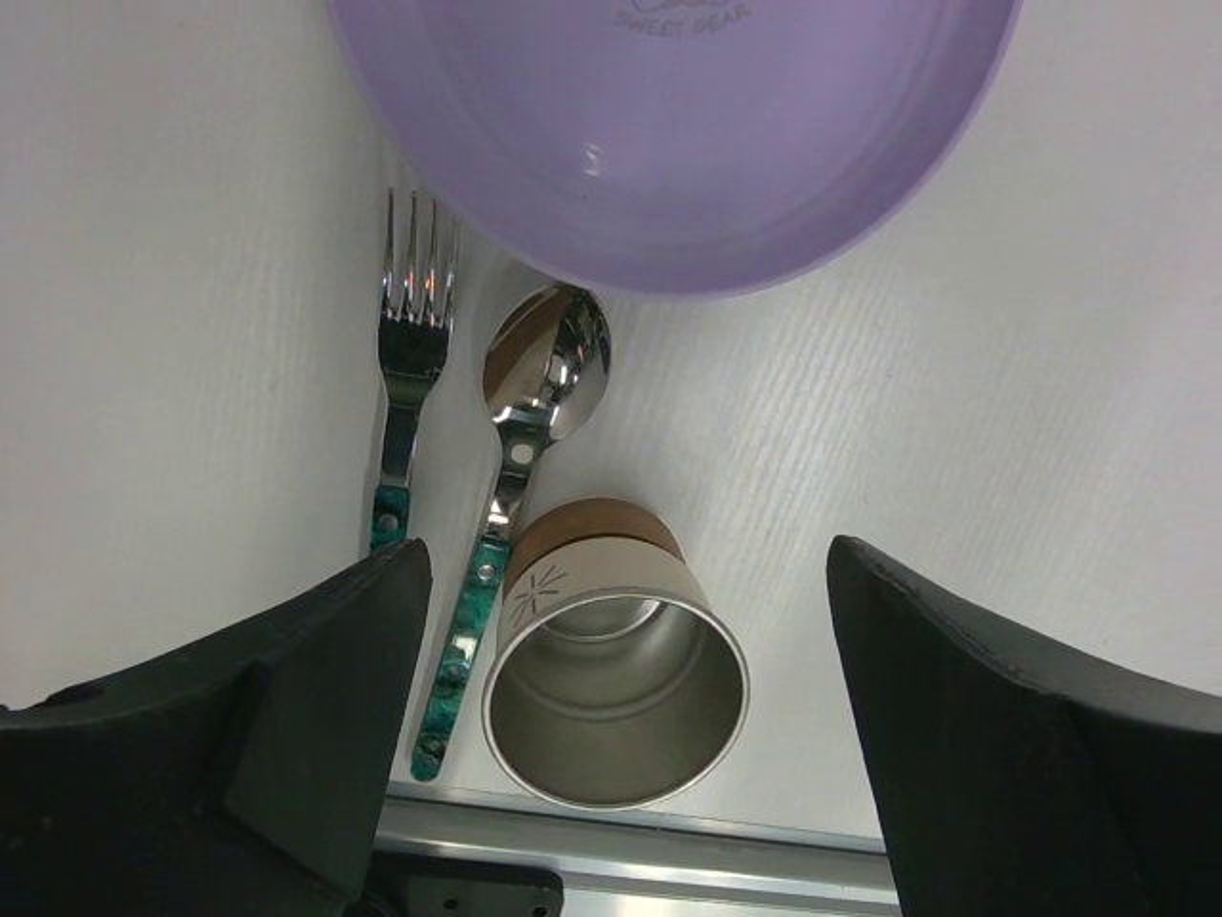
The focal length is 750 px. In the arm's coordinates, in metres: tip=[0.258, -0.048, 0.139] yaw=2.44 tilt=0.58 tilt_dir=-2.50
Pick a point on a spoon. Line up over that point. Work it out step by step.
Spoon: pixel (548, 354)
Going straight down, the gripper lands at: (579, 415)
Offset right in the image ≈ -0.010 m
Offset up in the image ≈ 0.024 m
Image right, in the arm's axes = (cos(yaw), sin(yaw)) = (cos(2.44), sin(2.44)) = (-0.764, 0.645)
Image up, in the arm's axes = (-sin(yaw), cos(yaw)) = (-0.645, -0.764)
Move = offset right × image right + offset up × image up = -0.010 × (-0.764, 0.645) + 0.024 × (-0.645, -0.764) = (-0.008, -0.025) m
New position = tip + move = (0.258, -0.048) + (-0.008, -0.025) = (0.250, -0.073) m
Length of the move = √((-0.008)² + (-0.025)²) = 0.026 m
Already lined up (within 0.02 m)? 0.026 ≥ 0.02, so no
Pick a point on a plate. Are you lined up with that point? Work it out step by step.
Plate: pixel (669, 148)
Going straight down, the gripper lands at: (579, 415)
Offset right in the image ≈ 0.031 m
Offset up in the image ≈ 0.088 m
Image right, in the arm's axes = (cos(yaw), sin(yaw)) = (cos(2.44), sin(2.44)) = (-0.764, 0.645)
Image up, in the arm's axes = (-sin(yaw), cos(yaw)) = (-0.645, -0.764)
Move = offset right × image right + offset up × image up = 0.031 × (-0.764, 0.645) + 0.088 × (-0.645, -0.764) = (-0.080, -0.047) m
New position = tip + move = (0.258, -0.048) + (-0.080, -0.047) = (0.178, -0.095) m
Length of the move = √((-0.080)² + (-0.047)²) = 0.093 m
Lined up (within 0.02 m)? 0.093 ≥ 0.02, so no
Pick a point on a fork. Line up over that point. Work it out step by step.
Fork: pixel (417, 306)
Going straight down, the gripper lands at: (579, 415)
Offset right in the image ≈ -0.053 m
Offset up in the image ≈ 0.038 m
Image right, in the arm's axes = (cos(yaw), sin(yaw)) = (cos(2.44), sin(2.44)) = (-0.764, 0.645)
Image up, in the arm's axes = (-sin(yaw), cos(yaw)) = (-0.645, -0.764)
Move = offset right × image right + offset up × image up = -0.053 × (-0.764, 0.645) + 0.038 × (-0.645, -0.764) = (0.016, -0.063) m
New position = tip + move = (0.258, -0.048) + (0.016, -0.063) = (0.274, -0.111) m
Length of the move = √(0.016² + (-0.063)²) = 0.065 m
Already lined up (within 0.02 m)? 0.065 ≥ 0.02, so no
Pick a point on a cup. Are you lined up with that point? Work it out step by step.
Cup: pixel (617, 688)
Going straight down, the gripper lands at: (579, 415)
Offset right in the image ≈ 0.010 m
Offset up in the image ≈ -0.097 m
Image right, in the arm's axes = (cos(yaw), sin(yaw)) = (cos(2.44), sin(2.44)) = (-0.764, 0.645)
Image up, in the arm's axes = (-sin(yaw), cos(yaw)) = (-0.645, -0.764)
Move = offset right × image right + offset up × image up = 0.010 × (-0.764, 0.645) + (-0.097) × (-0.645, -0.764) = (0.055, 0.081) m
New position = tip + move = (0.258, -0.048) + (0.055, 0.081) = (0.313, 0.033) m
Length of the move = √(0.055² + 0.081²) = 0.098 m
Lined up (within 0.02 m)? 0.098 ≥ 0.02, so no
